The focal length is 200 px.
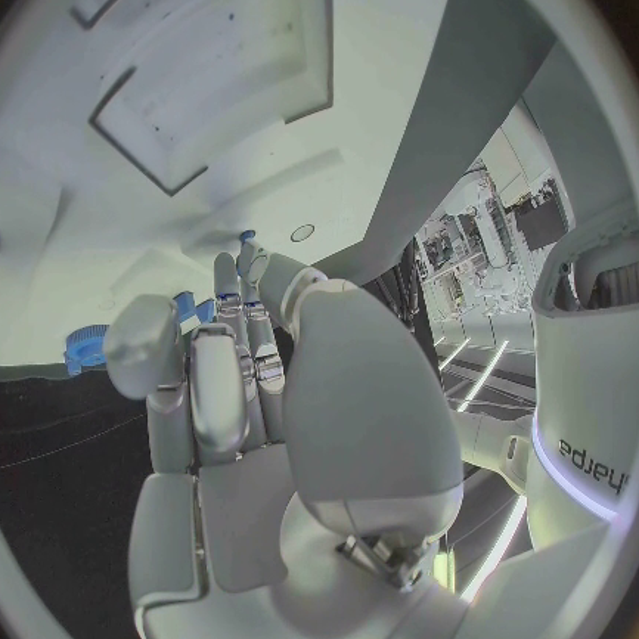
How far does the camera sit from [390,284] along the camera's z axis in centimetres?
71.3

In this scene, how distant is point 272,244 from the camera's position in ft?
0.514

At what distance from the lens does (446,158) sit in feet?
0.492

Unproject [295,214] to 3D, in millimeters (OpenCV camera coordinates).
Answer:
(-17, -62, 139)

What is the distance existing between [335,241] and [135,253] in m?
0.195

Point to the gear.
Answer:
(86,351)

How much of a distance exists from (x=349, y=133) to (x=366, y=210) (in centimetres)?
10.1

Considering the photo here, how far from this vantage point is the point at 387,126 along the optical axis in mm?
95

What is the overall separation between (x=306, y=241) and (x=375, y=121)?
4.33 inches

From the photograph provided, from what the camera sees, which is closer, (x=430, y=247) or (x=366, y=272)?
(x=366, y=272)

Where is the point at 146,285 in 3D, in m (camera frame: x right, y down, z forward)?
(-0.126, -0.021, 0.110)

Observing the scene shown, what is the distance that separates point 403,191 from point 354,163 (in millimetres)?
94

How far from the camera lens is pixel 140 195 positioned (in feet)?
0.192

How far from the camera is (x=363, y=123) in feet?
0.288

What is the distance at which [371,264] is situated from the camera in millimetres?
434

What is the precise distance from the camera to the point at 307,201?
0.132 meters

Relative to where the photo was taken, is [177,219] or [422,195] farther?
[422,195]

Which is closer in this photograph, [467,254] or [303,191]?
[303,191]
